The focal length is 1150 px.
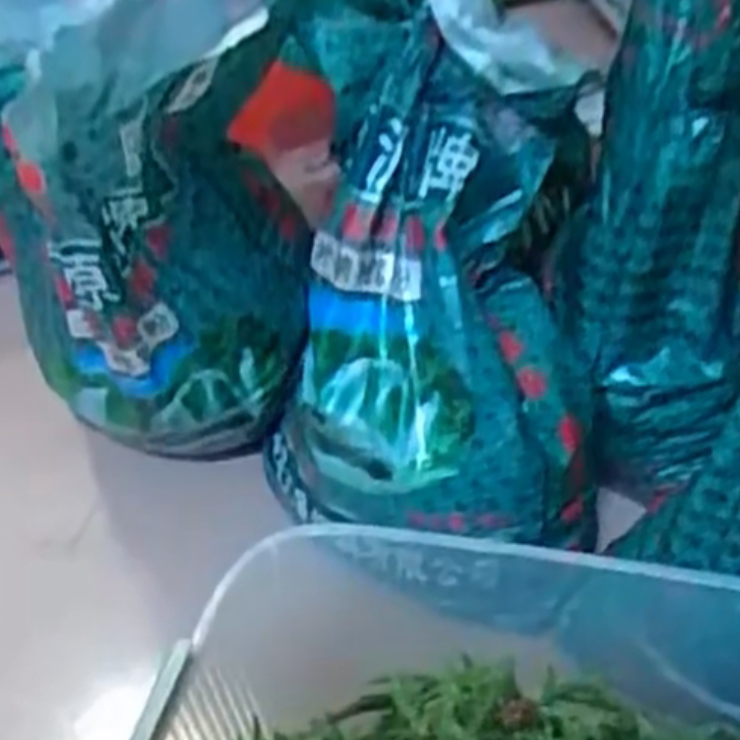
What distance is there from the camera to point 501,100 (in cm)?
89.0

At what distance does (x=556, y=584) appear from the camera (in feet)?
3.181

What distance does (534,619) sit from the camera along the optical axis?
0.997 metres

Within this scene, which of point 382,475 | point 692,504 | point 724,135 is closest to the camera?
point 692,504

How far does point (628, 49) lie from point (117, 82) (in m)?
0.418

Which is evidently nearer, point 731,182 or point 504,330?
point 731,182

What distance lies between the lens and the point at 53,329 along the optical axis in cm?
106.2

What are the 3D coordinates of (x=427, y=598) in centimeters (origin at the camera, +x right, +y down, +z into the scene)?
(5.2, 20.7, 102.4)

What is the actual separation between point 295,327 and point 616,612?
1.281 feet

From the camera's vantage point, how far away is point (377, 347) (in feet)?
3.163

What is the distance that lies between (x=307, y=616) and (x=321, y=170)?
0.684 meters

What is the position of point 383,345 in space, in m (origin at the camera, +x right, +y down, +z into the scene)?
(0.012, -0.017, 0.959)

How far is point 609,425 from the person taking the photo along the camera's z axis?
1.022 meters

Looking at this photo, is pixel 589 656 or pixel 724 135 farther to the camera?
pixel 589 656

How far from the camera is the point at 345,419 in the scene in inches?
38.02

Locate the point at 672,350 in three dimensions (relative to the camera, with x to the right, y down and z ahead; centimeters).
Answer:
(26.0, -1.5, 98.8)

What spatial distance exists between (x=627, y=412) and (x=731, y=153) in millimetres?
244

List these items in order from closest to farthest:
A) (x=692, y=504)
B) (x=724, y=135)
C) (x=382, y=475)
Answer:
1. (x=692, y=504)
2. (x=724, y=135)
3. (x=382, y=475)

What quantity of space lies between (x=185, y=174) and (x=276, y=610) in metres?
0.412

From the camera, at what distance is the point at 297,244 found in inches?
43.68

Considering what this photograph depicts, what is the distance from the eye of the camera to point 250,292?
3.480 ft

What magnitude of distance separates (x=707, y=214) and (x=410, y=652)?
1.550ft

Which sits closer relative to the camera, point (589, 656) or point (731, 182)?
point (731, 182)
